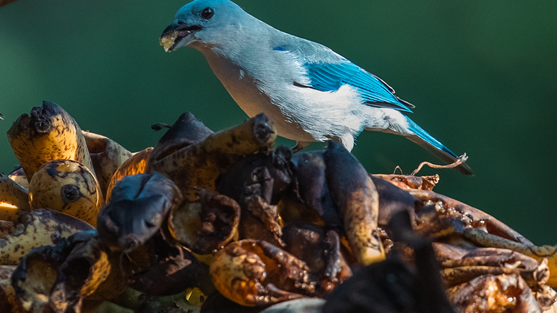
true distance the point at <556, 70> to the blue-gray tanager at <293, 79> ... 40.3 centimeters
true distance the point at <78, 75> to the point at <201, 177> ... 55.1 centimeters
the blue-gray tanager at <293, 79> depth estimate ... 46.3 centimeters
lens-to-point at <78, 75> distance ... 81.0 centimeters
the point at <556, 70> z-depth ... 79.4 centimeters
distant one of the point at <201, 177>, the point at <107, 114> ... The point at <107, 114>
